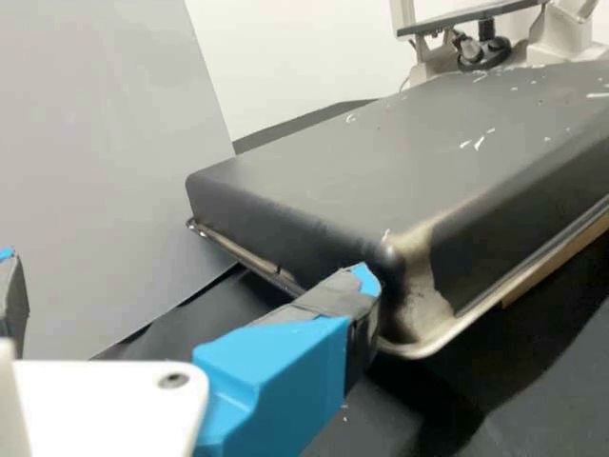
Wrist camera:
what depth is point (x=239, y=59) at
No need to be exact. Tell me briefly. Maybe 113cm.
Next, the distance between point (x=38, y=263) and point (x=331, y=72). No need to be exact. Tell me briefly. 106cm or so.
quick q: point (x=162, y=65) under 70cm from the cam? yes
Roughly how much farther back than point (x=80, y=332) is point (x=352, y=16)? No need to be exact. Tell me briefly. Point (x=352, y=16) is 77cm farther back.
the depth at point (x=417, y=438)? No need to be exact. Tell me briefly. Point (x=417, y=438) sits about 22cm away.
Distance of point (x=331, y=72) from the lens? No need to be exact. Tell me briefly. Maybe 123cm.
How far do you reckon point (x=80, y=332) is from point (x=162, y=65)? No need to be exact. Tell me briefly. I get 24cm.
